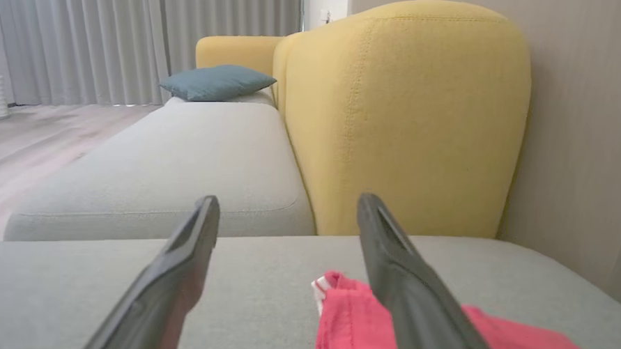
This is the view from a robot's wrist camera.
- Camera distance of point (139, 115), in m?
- Approximately 2.960m
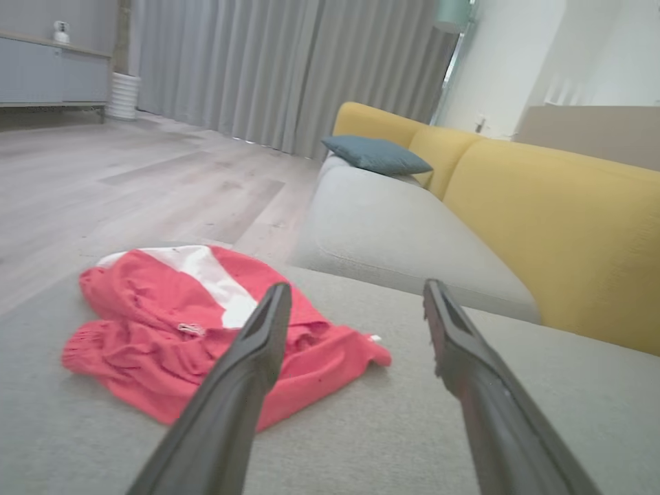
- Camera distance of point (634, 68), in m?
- Approximately 1.367m
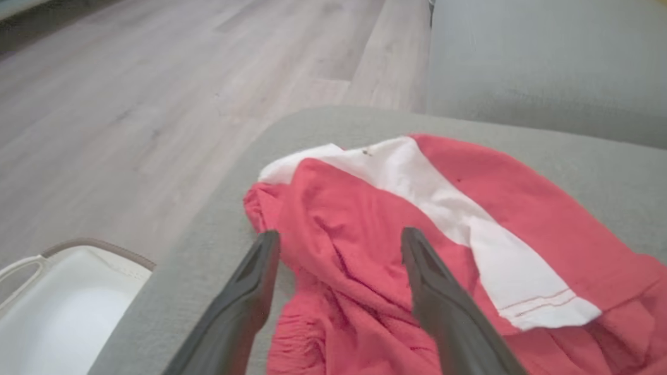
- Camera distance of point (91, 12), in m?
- Approximately 1.664m
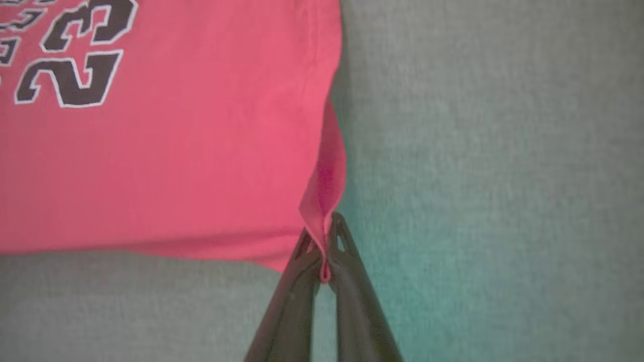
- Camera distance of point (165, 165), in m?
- Approximately 0.142m
